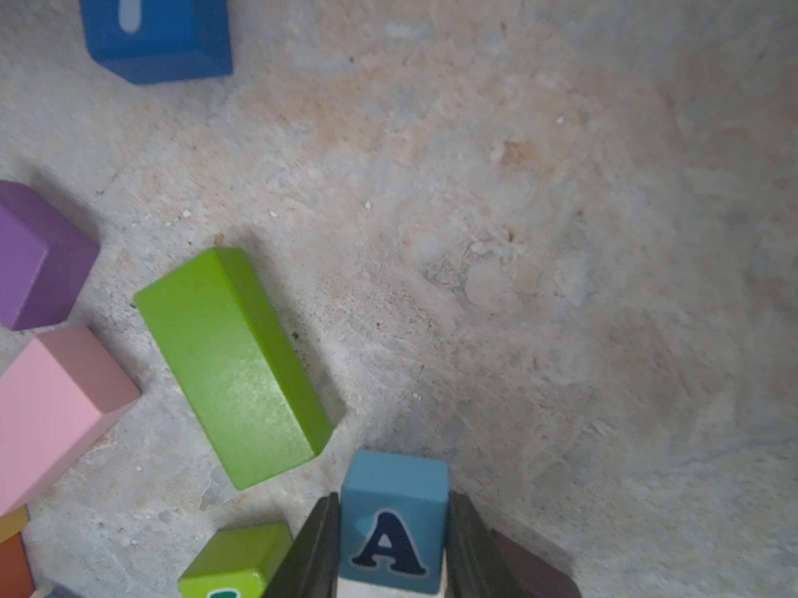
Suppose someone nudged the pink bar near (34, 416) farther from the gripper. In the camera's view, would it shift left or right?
left
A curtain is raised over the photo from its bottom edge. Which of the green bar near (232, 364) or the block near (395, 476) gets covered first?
the block
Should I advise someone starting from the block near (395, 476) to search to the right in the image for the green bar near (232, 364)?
no
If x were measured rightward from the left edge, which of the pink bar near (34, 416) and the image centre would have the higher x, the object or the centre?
the centre
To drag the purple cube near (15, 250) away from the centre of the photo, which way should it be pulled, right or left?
left
